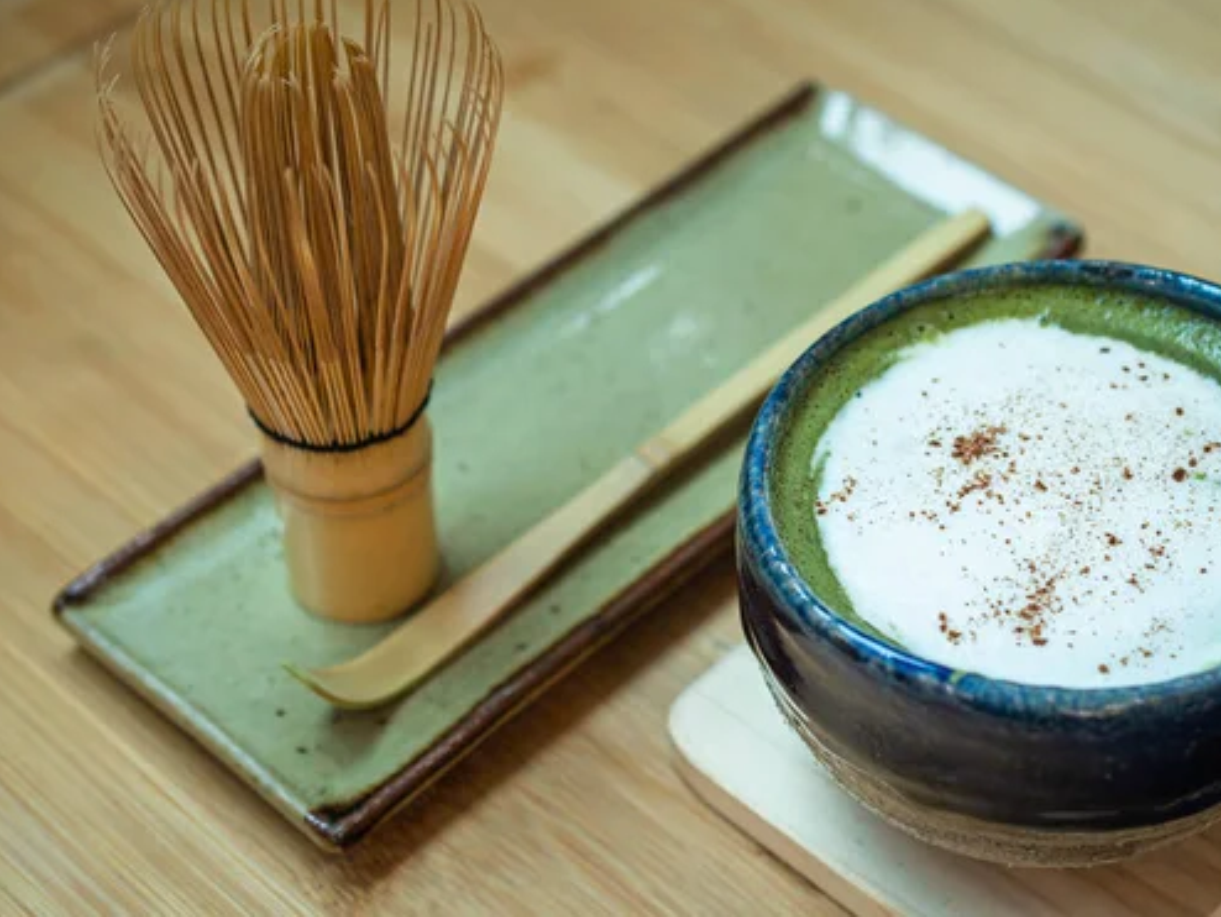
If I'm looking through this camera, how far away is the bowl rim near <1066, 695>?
0.422 metres
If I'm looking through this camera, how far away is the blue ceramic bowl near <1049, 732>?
0.423 metres
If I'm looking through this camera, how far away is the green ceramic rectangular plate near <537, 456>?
0.549 metres
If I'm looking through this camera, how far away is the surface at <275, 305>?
0.471 metres
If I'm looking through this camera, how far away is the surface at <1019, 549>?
0.451 metres
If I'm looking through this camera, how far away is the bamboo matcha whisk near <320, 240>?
0.468 metres
